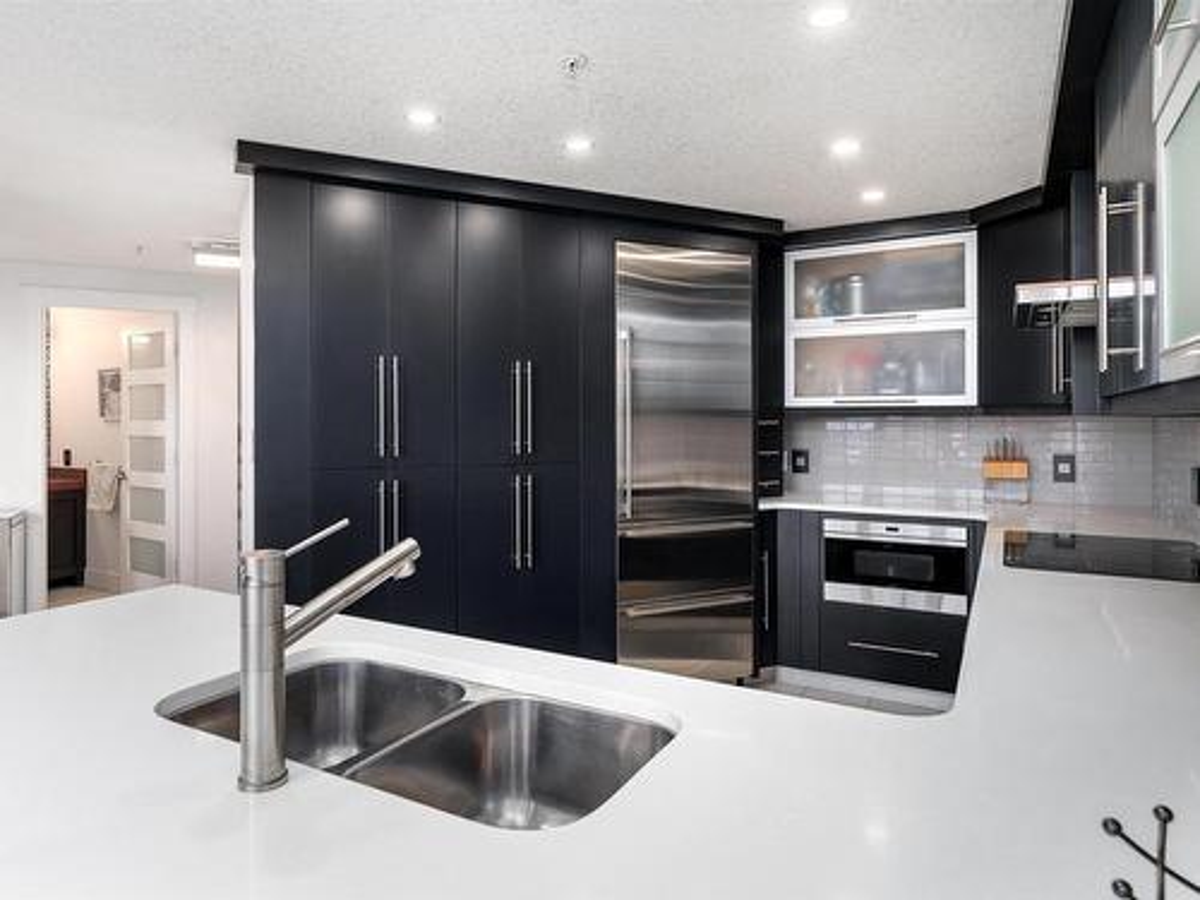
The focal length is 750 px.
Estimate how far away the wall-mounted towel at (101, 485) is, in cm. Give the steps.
Endpoints: (104, 463), (102, 512)
Actual size: about 38.2 cm
Size in the image = sqrt((104 - 102)^2 + (512 - 463)^2) = 49 px
Depth = focal length * actual size / size in the image = 750 * 38.2 / 49 = 584.7 cm
